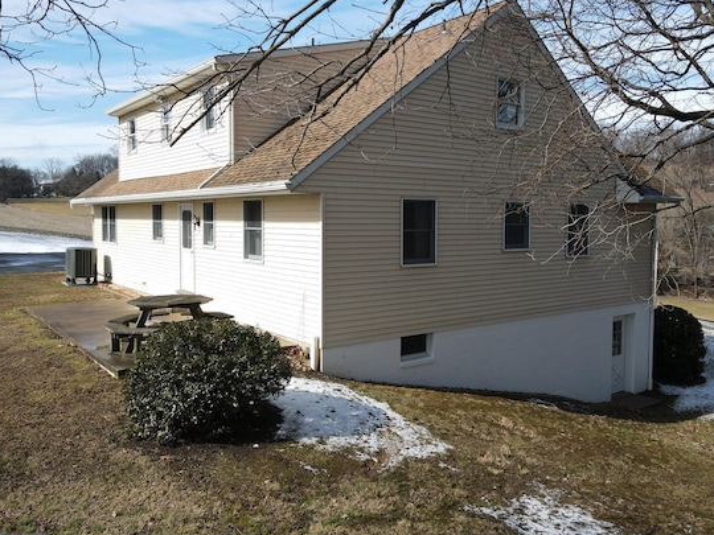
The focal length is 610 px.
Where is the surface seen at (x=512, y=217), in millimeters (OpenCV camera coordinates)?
(3370, -1091, 13146)

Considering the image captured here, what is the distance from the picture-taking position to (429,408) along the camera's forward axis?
9300 millimetres

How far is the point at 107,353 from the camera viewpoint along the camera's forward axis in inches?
391

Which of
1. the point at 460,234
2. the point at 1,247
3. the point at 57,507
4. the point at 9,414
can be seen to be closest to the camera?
the point at 57,507

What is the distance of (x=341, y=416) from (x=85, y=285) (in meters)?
15.0

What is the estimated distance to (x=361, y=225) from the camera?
10.7 metres

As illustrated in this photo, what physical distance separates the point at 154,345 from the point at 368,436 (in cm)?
273

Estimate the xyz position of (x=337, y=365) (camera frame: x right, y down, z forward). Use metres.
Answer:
(-0.33, 1.68, 10.57)

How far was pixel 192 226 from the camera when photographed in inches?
568

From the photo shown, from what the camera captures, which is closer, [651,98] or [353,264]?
[651,98]

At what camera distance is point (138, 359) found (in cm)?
688

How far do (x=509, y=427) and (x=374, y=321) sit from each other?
303 cm

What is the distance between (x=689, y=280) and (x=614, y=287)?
33151 millimetres

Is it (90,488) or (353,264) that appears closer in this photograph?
(90,488)

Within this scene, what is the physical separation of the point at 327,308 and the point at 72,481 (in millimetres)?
5306

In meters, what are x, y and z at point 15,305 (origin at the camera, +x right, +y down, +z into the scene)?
(-8.85, 0.99, 16.02)

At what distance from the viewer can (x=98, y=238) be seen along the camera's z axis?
21.6 m

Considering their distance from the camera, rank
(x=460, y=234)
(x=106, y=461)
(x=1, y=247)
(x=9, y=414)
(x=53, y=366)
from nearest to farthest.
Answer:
(x=106, y=461)
(x=9, y=414)
(x=53, y=366)
(x=460, y=234)
(x=1, y=247)

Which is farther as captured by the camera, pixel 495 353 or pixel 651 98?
pixel 495 353

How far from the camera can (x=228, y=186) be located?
11.6 metres

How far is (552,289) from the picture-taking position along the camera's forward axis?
1383 centimetres

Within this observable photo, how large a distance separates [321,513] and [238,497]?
2.50 ft

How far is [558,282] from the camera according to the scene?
1394 centimetres
